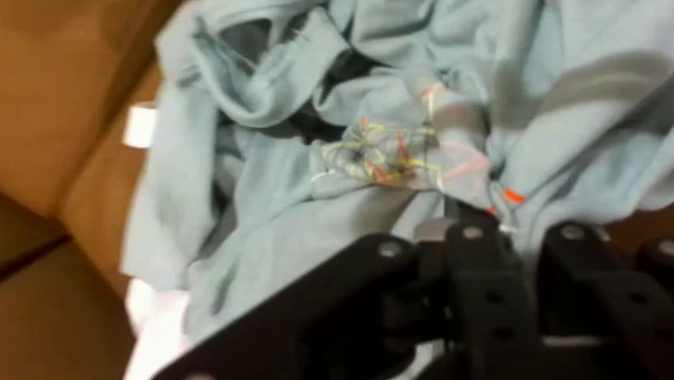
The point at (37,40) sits 15.5 inches from the camera.
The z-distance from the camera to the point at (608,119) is 5.0 inches.
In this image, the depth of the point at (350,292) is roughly 4.2 inches.
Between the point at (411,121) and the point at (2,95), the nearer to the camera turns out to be the point at (411,121).
